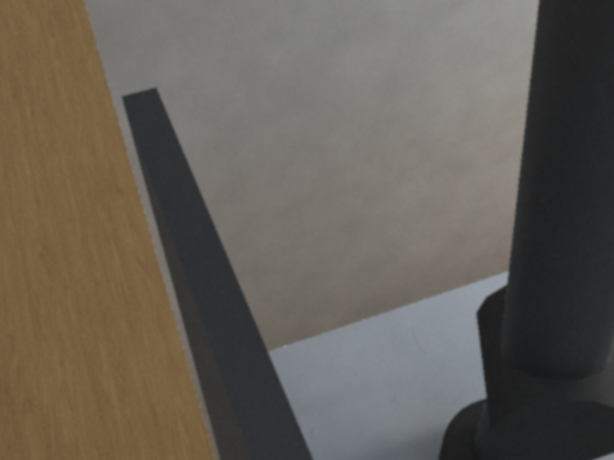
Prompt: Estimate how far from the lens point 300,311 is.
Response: Somewhere near 86.8 cm.

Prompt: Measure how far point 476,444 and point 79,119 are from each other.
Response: That's roughly 186.7 cm.

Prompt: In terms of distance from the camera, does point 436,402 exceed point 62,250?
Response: No.

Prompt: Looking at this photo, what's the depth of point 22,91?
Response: 221.2 cm from the camera.

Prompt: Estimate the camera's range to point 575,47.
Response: About 23.9 cm.

